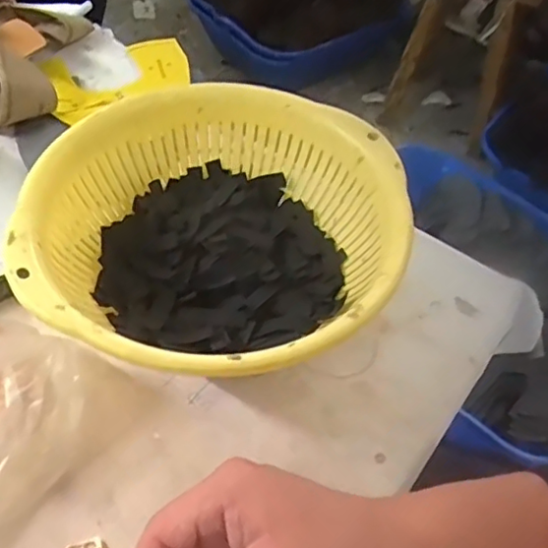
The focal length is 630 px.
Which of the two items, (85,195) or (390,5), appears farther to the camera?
(390,5)

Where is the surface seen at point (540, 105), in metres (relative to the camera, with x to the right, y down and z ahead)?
(0.420, -0.265, 0.988)

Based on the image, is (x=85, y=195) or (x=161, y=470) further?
(x=85, y=195)

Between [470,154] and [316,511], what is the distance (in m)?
1.029

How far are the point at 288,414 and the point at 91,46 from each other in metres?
0.474

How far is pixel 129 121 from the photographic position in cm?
52.4

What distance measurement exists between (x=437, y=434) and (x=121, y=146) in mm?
347

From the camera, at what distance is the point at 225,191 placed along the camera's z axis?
1.792 ft

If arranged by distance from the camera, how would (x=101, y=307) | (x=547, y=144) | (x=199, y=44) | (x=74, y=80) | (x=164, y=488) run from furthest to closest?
(x=199, y=44), (x=547, y=144), (x=74, y=80), (x=101, y=307), (x=164, y=488)

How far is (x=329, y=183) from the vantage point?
1.772ft

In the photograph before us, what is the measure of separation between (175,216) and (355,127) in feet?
0.547

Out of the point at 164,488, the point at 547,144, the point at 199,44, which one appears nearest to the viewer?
the point at 164,488

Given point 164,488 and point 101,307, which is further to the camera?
point 101,307

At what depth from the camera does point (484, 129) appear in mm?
1154

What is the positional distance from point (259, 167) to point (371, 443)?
262 mm

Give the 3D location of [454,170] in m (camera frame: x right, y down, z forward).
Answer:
(0.307, -0.176, 1.067)

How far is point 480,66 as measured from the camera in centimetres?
117.7

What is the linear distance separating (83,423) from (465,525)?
0.884ft

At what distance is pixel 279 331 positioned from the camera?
0.487 meters

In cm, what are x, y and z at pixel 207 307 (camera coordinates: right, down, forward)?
(-5.3, 2.7, 49.9)

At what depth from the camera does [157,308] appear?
0.486m

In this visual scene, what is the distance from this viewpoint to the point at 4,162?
58.4cm

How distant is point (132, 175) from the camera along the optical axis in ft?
1.794
